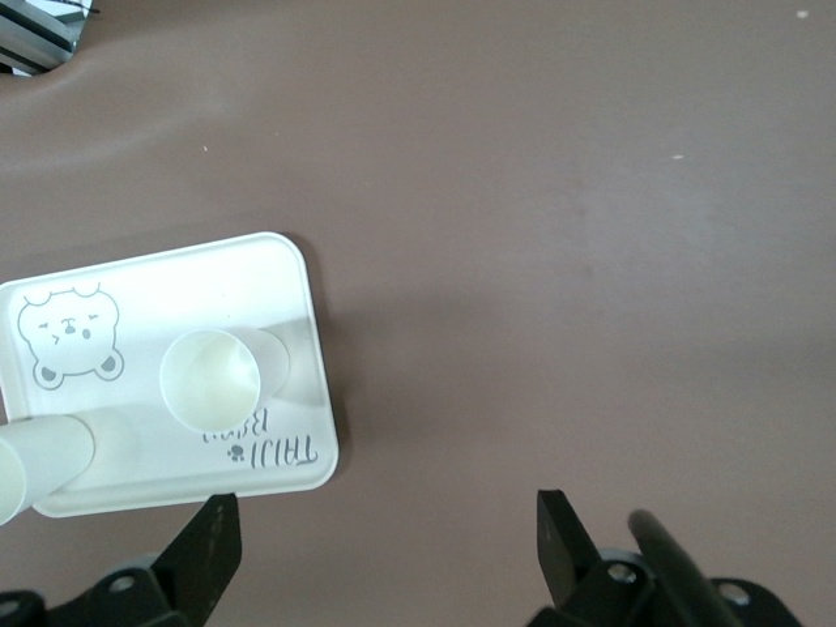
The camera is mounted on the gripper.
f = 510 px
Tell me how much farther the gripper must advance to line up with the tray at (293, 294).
27 cm
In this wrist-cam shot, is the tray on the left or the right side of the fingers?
Left
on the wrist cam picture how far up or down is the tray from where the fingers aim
5 cm up
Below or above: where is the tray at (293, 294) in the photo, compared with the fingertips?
Above
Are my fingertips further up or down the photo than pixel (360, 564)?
Up
